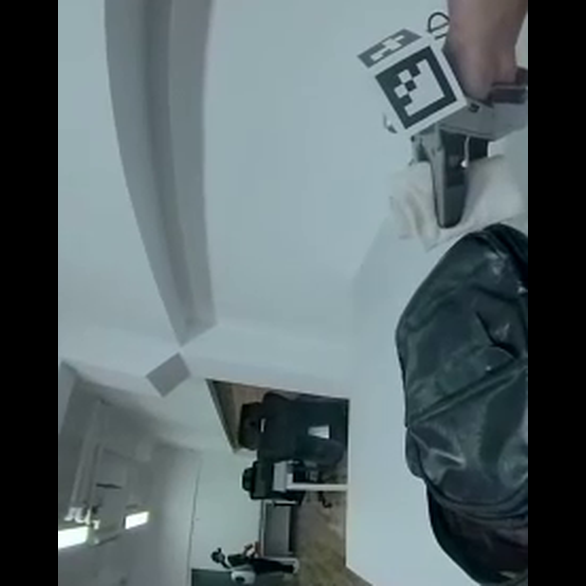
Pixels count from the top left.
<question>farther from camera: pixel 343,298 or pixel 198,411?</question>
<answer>The more distant is pixel 198,411.</answer>
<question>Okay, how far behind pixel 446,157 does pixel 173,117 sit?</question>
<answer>Looks like 563 millimeters.</answer>
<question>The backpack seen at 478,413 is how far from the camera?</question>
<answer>I'd say 266 millimeters.</answer>
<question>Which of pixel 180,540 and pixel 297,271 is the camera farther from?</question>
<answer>I'd go with pixel 180,540.</answer>
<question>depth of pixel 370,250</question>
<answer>Around 1070 millimeters.</answer>
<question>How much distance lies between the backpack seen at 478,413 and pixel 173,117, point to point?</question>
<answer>My estimate is 955 millimeters.</answer>
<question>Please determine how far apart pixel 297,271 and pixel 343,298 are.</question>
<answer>Somewhere around 253 millimeters.</answer>
